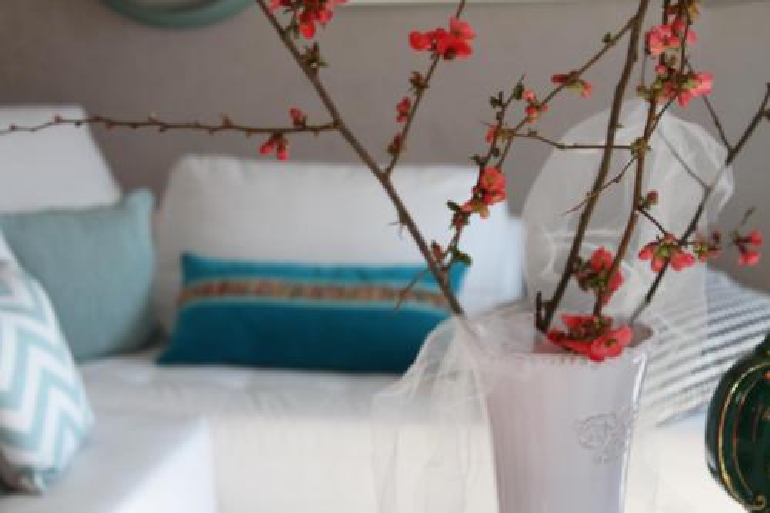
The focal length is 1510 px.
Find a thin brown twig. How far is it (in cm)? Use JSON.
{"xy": [567, 145], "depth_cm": 154.5}
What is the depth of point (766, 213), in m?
1.96
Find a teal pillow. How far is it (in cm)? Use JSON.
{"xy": [302, 316], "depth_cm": 260.4}
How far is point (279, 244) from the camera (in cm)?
274.8
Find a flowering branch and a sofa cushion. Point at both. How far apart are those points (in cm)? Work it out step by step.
Flowering branch: at (649, 134), depth ≈ 141.3 cm
Sofa cushion: at (324, 221), depth ≈ 275.6 cm
Gap in the image plane ≈ 36.2 cm
Depth gap = 275.6 − 141.3 = 134.3 cm
Total distance = √(gap in the image plane² + depth gap²) = √(36.2² + 134.3²) = 139.1 cm
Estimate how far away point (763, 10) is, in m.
1.96
